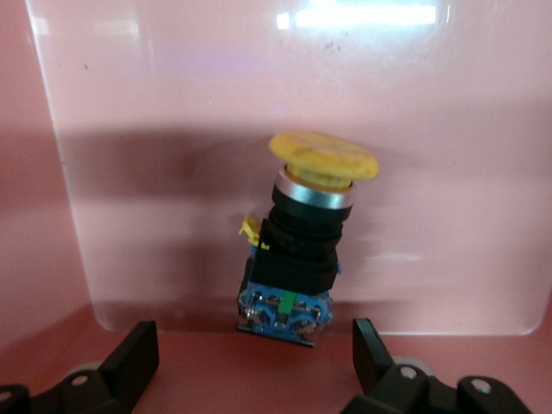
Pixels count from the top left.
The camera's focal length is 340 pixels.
The straight-line distance between the gripper tips and the button at (297, 246) is 66 millimetres.
